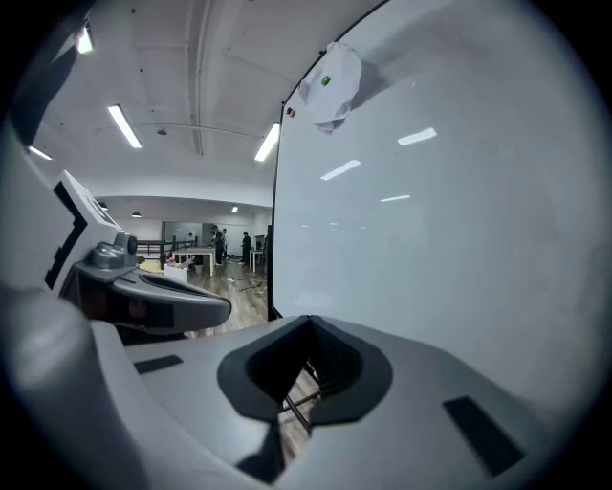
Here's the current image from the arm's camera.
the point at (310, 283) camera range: 0.319m
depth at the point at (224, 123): 2.136m
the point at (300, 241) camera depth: 0.355m
